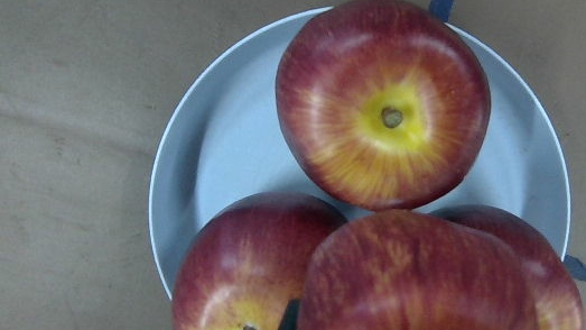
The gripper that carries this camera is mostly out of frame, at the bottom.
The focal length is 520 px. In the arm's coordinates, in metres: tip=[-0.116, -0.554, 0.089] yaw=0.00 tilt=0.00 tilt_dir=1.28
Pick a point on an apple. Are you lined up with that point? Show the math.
Apple: pixel (384, 94)
Going straight down, the gripper lands at: (386, 243)
Offset right in the image ≈ -0.004 m
Offset up in the image ≈ 0.071 m
Image right, in the arm's axes = (cos(yaw), sin(yaw)) = (cos(0.00), sin(0.00)) = (1.000, 0.000)
Image up, in the arm's axes = (-sin(yaw), cos(yaw)) = (0.000, 1.000)
Move = offset right × image right + offset up × image up = -0.004 × (1.000, 0.000) + 0.071 × (0.000, 1.000) = (-0.004, 0.071) m
New position = tip + move = (-0.116, -0.554) + (-0.004, 0.071) = (-0.120, -0.483) m
Length of the move = √((-0.004)² + 0.071²) = 0.071 m
Lined up (within 0.02 m)? 0.071 ≥ 0.02, so no
